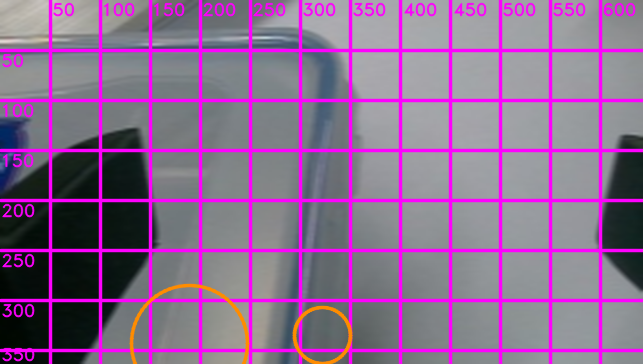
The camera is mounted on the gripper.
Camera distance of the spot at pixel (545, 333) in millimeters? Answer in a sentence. The camera is separated from the spot at pixel (545, 333) by 151 mm.
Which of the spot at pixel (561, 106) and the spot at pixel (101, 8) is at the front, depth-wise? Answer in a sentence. Weighing the spot at pixel (561, 106) against the spot at pixel (101, 8) for camera distance, the nearer is the spot at pixel (561, 106).
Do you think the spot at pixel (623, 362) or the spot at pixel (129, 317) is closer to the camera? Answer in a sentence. Looking at the spot at pixel (623, 362) and the spot at pixel (129, 317), the camera sits closer to the spot at pixel (623, 362).
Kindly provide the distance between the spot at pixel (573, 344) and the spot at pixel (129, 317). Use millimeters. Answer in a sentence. distance from the spot at pixel (573, 344) to the spot at pixel (129, 317) is roughly 142 mm
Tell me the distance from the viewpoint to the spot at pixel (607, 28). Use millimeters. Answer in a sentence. The spot at pixel (607, 28) lies at roughly 222 mm from the camera.
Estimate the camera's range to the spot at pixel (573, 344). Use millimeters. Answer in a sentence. The spot at pixel (573, 344) has a depth from the camera of 148 mm.
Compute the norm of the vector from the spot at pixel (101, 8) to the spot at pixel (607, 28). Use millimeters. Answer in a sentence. Measured point to point, the spot at pixel (101, 8) and the spot at pixel (607, 28) are 246 mm apart.
